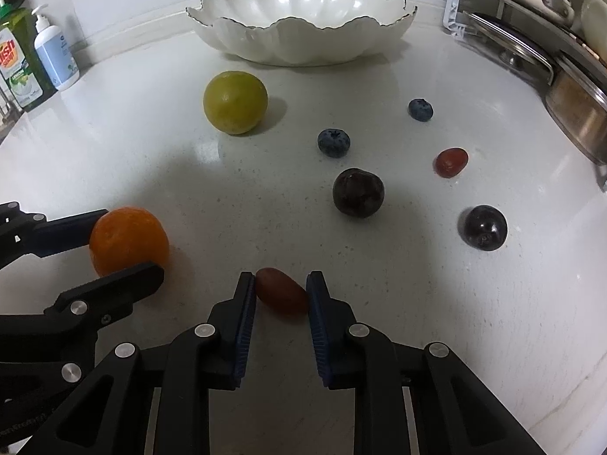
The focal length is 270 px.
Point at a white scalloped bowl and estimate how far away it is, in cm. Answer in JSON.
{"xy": [303, 23], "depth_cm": 18.0}
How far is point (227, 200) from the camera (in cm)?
16.7
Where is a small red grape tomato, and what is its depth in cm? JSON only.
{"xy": [280, 291], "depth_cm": 11.5}
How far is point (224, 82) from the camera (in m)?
0.174
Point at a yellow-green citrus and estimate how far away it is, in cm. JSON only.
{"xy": [234, 101], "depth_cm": 17.3}
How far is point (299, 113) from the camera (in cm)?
21.3
